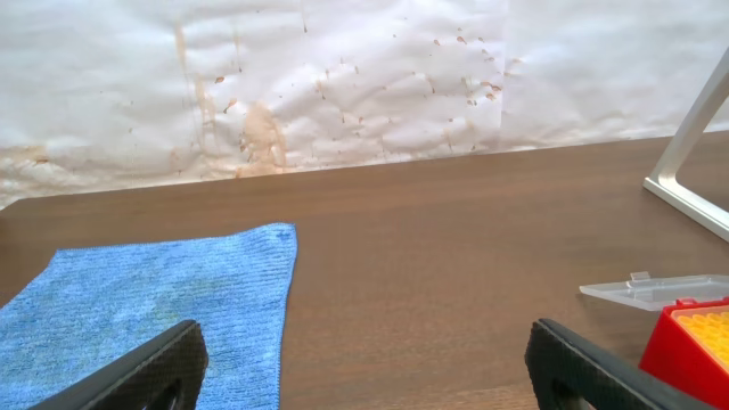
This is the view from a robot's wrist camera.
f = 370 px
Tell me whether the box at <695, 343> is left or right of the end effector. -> right
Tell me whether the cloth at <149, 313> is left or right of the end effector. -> left
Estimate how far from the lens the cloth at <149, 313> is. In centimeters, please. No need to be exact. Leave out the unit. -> 36
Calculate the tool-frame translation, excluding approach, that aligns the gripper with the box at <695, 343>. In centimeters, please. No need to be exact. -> 20 right / 10 down
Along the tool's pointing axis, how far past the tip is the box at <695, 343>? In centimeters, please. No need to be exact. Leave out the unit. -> 10
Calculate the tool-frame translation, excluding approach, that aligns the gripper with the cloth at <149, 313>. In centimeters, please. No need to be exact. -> 21 left / 18 down
